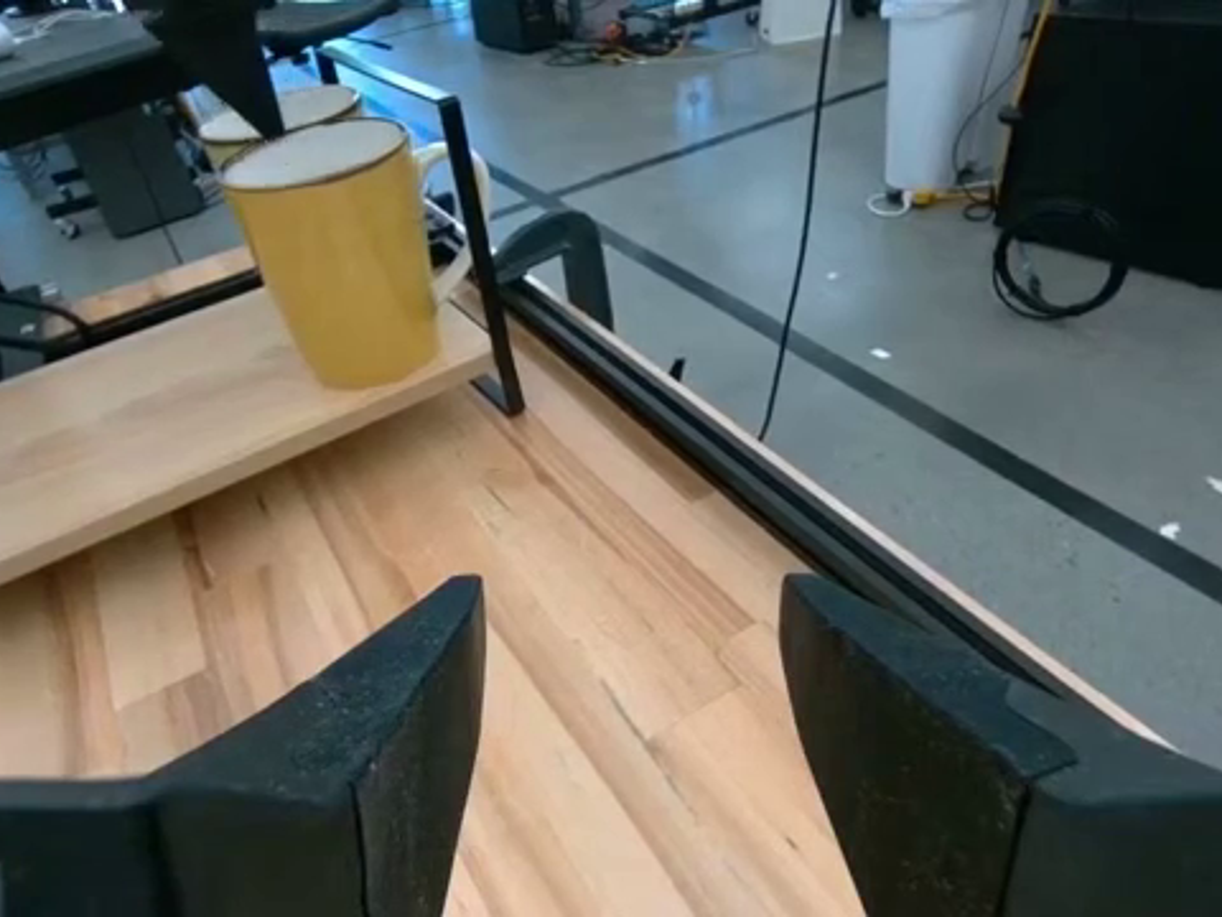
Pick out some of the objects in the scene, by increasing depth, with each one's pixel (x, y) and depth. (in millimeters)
yellow mug: [329, 215]; 387 mm
black cable: [1027, 301]; 1956 mm
white trash can: [943, 54]; 2303 mm

